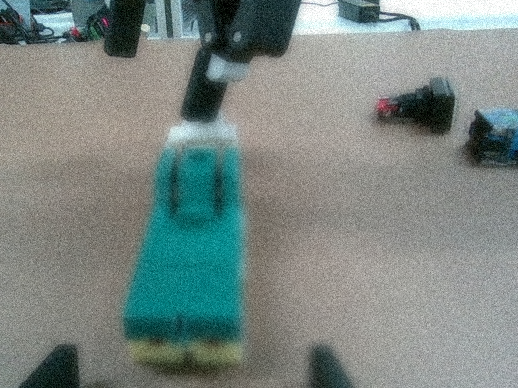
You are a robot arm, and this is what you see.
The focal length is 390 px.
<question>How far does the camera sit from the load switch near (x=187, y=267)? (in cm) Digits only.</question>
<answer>15.8</answer>
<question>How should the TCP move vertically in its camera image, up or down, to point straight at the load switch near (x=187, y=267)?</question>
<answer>up</answer>
